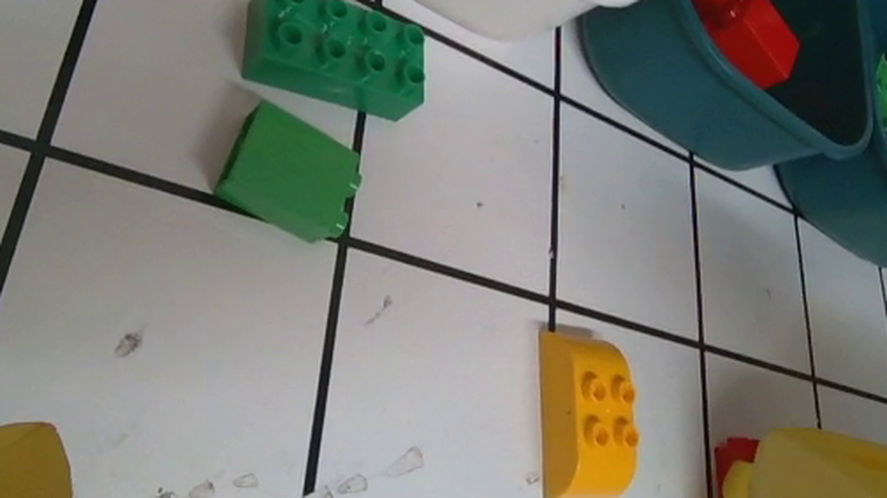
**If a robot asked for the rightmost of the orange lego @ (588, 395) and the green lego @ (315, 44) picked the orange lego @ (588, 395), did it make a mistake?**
no

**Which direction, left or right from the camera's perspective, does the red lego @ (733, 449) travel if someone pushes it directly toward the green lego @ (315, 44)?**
left

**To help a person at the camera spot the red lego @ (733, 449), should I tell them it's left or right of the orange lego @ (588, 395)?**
right

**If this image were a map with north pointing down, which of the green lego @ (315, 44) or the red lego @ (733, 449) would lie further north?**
the red lego

